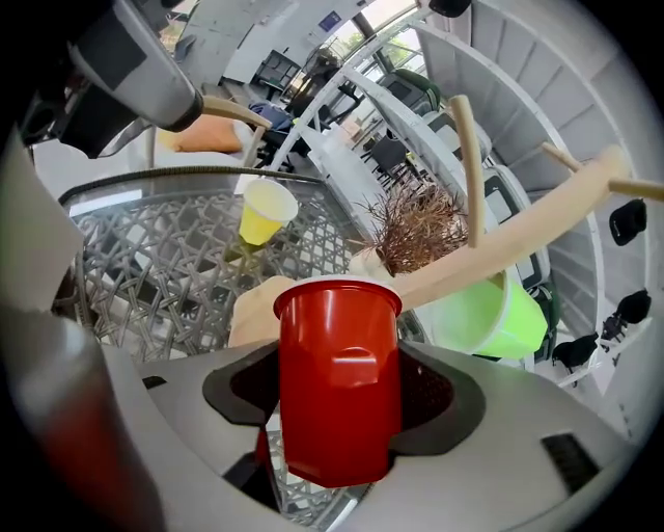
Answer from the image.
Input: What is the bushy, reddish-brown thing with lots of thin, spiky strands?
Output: A dried-looking plant
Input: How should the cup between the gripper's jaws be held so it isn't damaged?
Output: Gently, without squeezing its sides too hard
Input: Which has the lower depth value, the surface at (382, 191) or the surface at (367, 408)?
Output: surface at (367, 408)
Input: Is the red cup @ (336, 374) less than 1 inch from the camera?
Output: No.
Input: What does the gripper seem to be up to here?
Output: It seems to be picking up or moving a plastic cup above a glass-topped table.
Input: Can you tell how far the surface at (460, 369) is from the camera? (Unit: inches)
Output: 2.1
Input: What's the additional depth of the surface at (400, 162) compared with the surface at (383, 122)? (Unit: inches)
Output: 26.2
